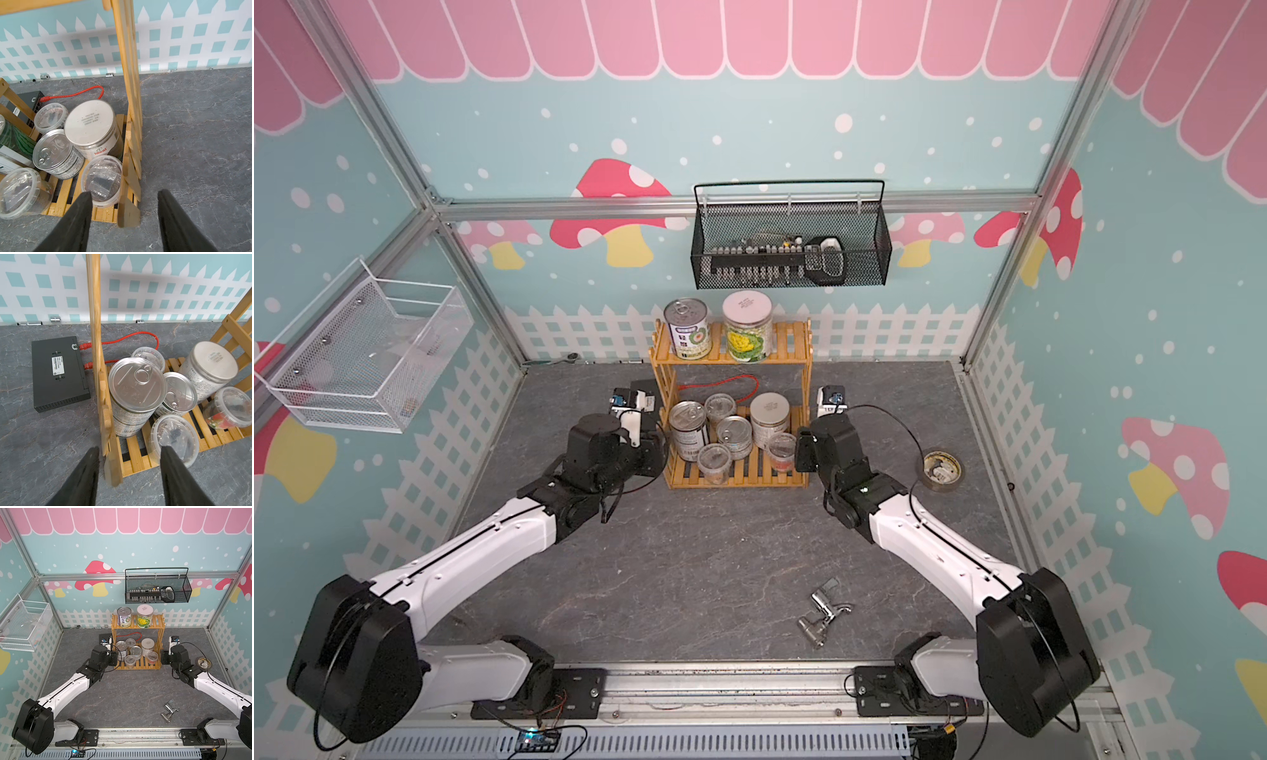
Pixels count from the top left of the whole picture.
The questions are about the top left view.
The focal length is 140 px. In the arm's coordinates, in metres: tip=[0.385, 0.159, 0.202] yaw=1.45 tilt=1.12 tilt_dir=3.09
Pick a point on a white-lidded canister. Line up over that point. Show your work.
White-lidded canister: at (89, 128)
Spot straight below the gripper: (141, 224)
Gap right in the image ≈ -0.068 m
Gap up in the image ≈ 0.111 m
Image right, in the arm's axes = (cos(yaw), sin(yaw)) = (cos(1.45), sin(1.45)) = (0.121, 0.993)
Image up, in the arm's axes = (-sin(yaw), cos(yaw)) = (-0.993, 0.121)
Move = gap right · image right + gap up · image up = -0.068 · (0.121, 0.993) + 0.111 · (-0.993, 0.121) = (-0.118, -0.054) m
Goal = tip + move = (0.385, 0.159) + (-0.118, -0.054) = (0.267, 0.105) m
Distance to move = √((-0.118)² + (-0.054)²) = 0.130 m
Lined up before the move (within 0.02 m)? 0.130 ≥ 0.02, so no
